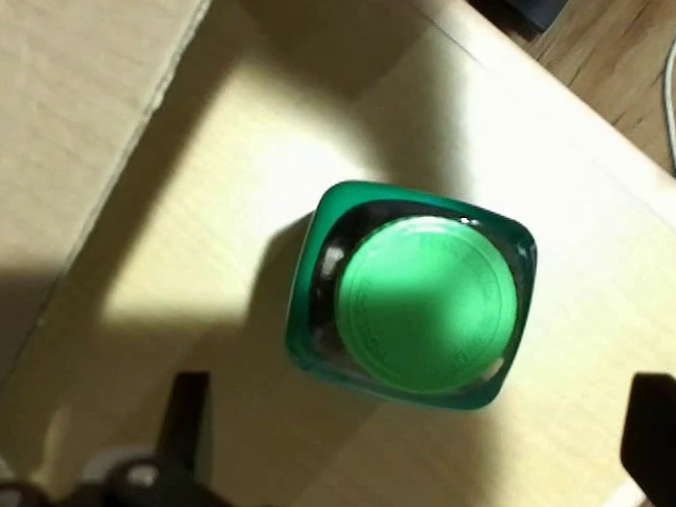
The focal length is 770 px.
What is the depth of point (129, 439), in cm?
45.9
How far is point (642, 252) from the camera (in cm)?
43.8
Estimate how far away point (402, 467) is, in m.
0.456
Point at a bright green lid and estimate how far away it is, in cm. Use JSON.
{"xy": [427, 296], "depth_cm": 24.1}
